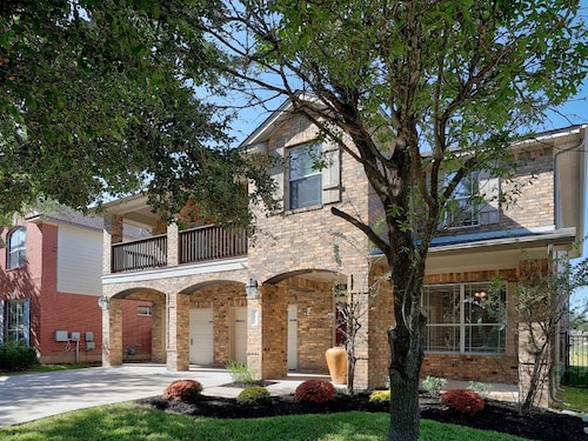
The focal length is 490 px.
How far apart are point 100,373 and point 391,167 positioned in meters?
13.7

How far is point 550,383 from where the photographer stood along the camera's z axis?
9.31m

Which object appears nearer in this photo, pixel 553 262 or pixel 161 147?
pixel 161 147

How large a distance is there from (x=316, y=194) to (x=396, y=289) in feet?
24.1

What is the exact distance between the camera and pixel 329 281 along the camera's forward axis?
1512cm

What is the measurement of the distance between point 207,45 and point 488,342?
10.3 meters

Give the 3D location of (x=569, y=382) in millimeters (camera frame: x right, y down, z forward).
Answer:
(7891, 4646, 13546)

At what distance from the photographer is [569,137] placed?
9863 mm

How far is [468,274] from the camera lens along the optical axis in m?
12.9

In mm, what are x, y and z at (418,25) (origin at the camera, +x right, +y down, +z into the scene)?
(1057, -1662, 4088)

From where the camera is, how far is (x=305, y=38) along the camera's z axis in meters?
4.12

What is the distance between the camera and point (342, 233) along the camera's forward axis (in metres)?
11.7

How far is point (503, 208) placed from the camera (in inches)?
433

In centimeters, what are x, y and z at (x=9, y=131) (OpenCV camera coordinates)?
(-388, -122, 686)

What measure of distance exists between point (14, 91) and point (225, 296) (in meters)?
14.3

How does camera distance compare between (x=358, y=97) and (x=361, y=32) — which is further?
(x=358, y=97)

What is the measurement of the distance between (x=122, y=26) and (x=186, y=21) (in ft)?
1.89

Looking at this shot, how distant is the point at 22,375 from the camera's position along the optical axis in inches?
611

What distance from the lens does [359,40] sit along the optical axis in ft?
14.5

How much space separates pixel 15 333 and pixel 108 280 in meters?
6.39

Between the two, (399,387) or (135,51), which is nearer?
(135,51)

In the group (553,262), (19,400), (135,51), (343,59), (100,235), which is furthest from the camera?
(100,235)

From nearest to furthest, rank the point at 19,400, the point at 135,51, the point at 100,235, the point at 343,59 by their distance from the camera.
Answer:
the point at 135,51, the point at 343,59, the point at 19,400, the point at 100,235
